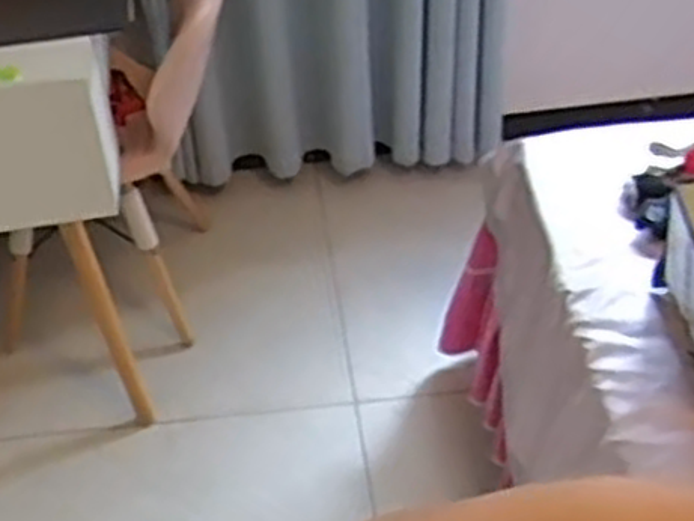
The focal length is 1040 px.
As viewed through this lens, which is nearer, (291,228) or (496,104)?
(291,228)

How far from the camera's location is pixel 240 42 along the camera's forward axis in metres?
2.251

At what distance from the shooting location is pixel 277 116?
2377mm

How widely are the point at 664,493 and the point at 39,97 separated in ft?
4.184

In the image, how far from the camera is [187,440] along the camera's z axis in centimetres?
185.4

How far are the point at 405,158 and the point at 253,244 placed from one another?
44.4cm

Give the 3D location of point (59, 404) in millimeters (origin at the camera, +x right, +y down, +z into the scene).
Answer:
(-552, 276, 1968)

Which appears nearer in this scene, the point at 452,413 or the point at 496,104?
the point at 452,413

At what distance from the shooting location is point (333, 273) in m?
2.065

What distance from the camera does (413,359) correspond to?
6.553 ft

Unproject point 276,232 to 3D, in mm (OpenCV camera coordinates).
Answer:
(-160, -63, 2345)

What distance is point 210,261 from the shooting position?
7.622ft

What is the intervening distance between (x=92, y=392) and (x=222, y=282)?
13.04 inches

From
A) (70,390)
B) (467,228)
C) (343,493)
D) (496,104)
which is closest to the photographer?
(343,493)

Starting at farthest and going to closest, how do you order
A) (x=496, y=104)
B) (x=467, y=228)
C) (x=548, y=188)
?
(x=496, y=104) → (x=467, y=228) → (x=548, y=188)

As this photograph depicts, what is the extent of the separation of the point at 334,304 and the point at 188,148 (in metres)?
0.555

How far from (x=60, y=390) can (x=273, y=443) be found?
45.1 centimetres

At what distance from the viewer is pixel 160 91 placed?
173.7 centimetres

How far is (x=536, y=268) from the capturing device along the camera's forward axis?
1537 mm

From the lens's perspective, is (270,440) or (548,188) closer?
(548,188)

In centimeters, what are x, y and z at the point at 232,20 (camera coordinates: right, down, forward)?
(-24.7, -51.8, 222.4)

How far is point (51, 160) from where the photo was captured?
5.129 feet

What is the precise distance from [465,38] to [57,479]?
4.509 ft
